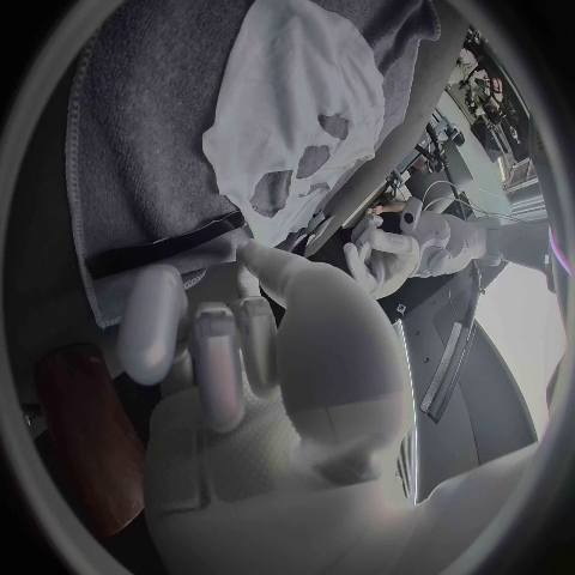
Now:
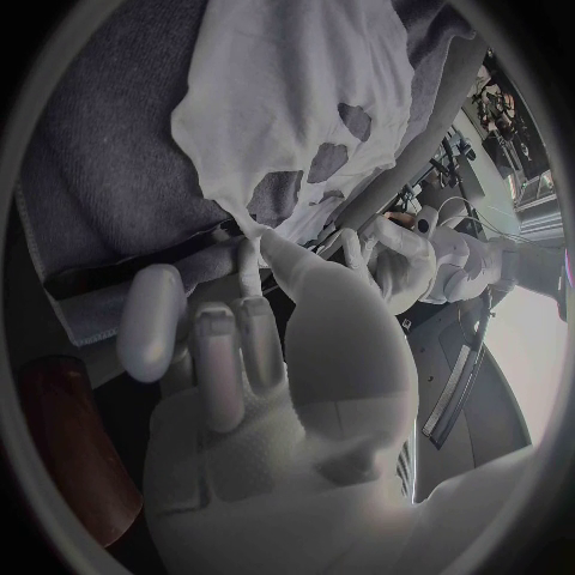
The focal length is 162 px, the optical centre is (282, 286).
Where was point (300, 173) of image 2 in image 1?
[290, 171]
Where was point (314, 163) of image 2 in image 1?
[301, 162]
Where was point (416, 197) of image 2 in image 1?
[404, 183]
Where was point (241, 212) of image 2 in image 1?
[245, 205]
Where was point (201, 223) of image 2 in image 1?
[215, 214]
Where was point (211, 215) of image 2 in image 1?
[223, 208]
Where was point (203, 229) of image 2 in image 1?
[216, 219]
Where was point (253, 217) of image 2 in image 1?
[254, 208]
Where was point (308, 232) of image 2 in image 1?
[299, 221]
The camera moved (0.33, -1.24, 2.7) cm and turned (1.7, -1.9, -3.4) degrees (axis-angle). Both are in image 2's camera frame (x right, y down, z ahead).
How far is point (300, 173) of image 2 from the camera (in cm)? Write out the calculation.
Same point in image 1: (290, 171)
Lens distortion: too large to triangulate
Depth: about 9.4 cm
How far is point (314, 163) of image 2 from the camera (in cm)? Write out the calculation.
Same point in image 1: (301, 162)
Lens distortion: too large to triangulate
Depth: about 10.2 cm
